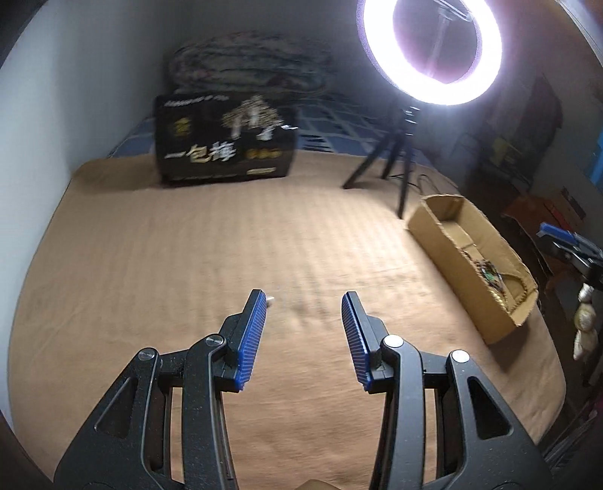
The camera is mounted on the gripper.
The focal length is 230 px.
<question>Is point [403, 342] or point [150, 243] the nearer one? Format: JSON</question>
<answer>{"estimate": "point [403, 342]"}</answer>
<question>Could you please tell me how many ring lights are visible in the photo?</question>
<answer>There is one ring light.</answer>
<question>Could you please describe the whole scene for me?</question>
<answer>Two black grippers with blue finger pads reach over a surface covered in brown material. A black bag with printed characters and a tree design sits at the back, near a lit lamp on a tripod, and an open cardboard box lies on the right. Behind them are a blue patterned sheet and some folded bedding.</answer>
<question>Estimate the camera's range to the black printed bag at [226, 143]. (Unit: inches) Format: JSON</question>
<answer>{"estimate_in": 13.1}</answer>
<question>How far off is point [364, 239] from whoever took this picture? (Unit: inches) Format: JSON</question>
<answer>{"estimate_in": 13.3}</answer>
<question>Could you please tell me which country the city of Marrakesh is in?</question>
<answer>Morocco</answer>
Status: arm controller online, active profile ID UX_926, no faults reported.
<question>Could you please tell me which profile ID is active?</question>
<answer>UX_926</answer>
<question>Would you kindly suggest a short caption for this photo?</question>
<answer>Robot grippers facing a brown-covered work surface</answer>
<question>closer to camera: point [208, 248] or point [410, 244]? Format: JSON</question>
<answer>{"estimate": "point [208, 248]"}</answer>
